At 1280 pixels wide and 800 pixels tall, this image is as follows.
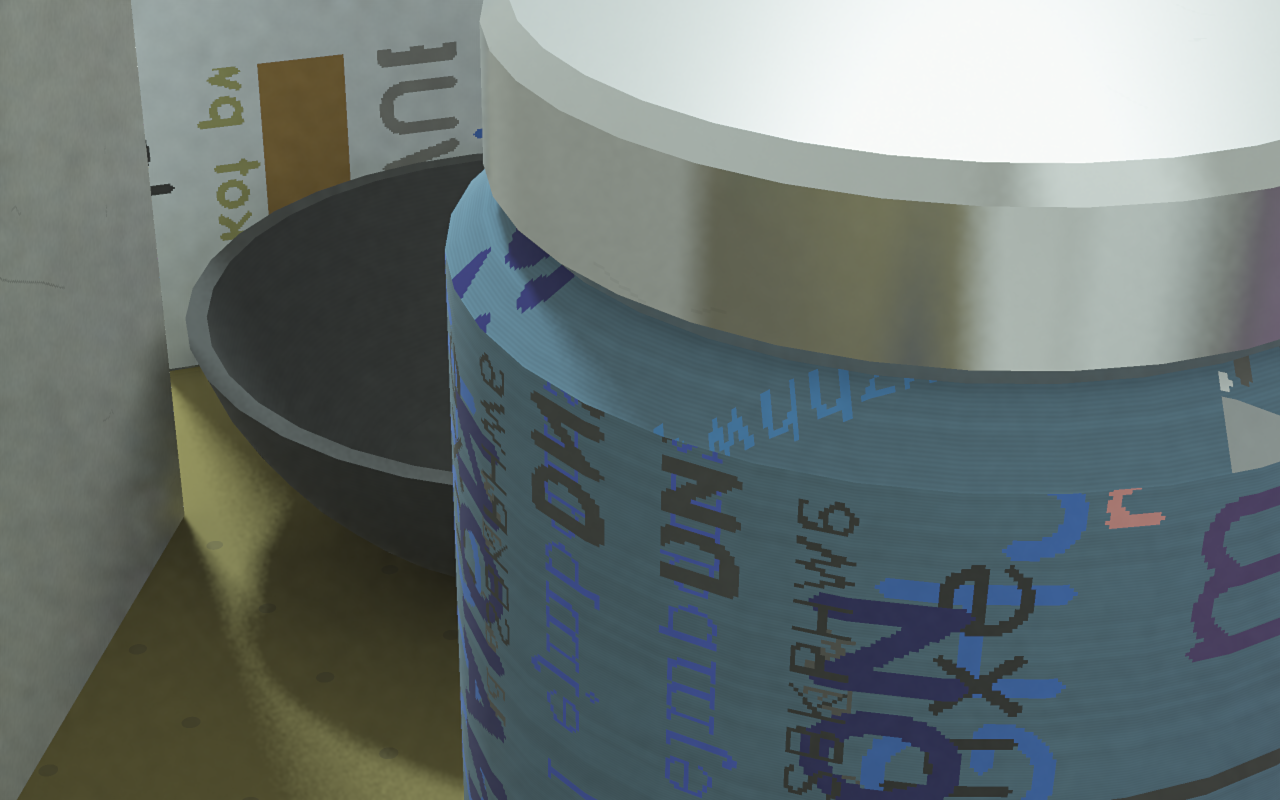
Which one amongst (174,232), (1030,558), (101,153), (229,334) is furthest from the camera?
(174,232)

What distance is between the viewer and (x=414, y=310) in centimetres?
36.1

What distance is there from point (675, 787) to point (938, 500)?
1.26 inches

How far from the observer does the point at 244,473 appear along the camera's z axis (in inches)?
13.62

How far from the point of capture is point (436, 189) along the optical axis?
36.5cm

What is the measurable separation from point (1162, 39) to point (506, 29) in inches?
1.77

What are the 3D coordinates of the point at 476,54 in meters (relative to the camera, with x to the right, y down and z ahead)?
(-0.027, -0.057, 0.367)

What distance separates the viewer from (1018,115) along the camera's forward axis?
13.8cm

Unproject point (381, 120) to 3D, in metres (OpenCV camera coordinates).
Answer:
(-0.043, -0.046, 0.367)

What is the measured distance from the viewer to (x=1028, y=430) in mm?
138

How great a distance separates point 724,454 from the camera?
0.141 meters

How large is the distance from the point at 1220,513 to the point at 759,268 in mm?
33

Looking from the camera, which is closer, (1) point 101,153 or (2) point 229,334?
(1) point 101,153

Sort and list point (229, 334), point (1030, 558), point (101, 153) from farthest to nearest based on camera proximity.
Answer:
point (229, 334), point (101, 153), point (1030, 558)

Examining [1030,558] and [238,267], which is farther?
[238,267]

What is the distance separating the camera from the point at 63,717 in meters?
0.290

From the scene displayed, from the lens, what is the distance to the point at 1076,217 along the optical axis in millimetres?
131

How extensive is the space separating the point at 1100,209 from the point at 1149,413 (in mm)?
15

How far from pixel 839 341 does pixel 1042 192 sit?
1.6 centimetres

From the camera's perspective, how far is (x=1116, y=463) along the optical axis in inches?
5.44

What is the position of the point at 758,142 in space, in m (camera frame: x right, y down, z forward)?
(0.007, -0.016, 0.135)
